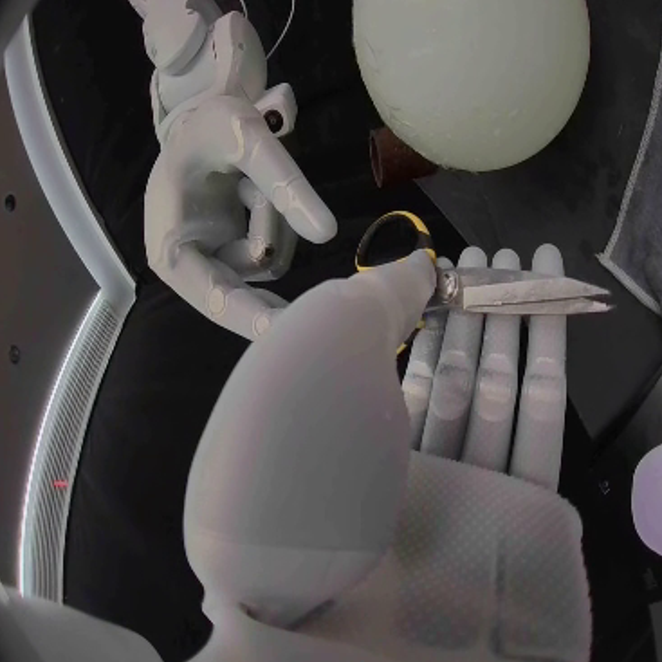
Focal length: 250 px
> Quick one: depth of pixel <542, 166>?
147mm or so.
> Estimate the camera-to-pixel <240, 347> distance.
795mm, roughly.
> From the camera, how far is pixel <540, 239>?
Depth: 173mm.
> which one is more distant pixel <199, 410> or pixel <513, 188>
Pixel <199, 410> is the farther one.
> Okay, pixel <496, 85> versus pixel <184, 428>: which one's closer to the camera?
Pixel <496, 85>.
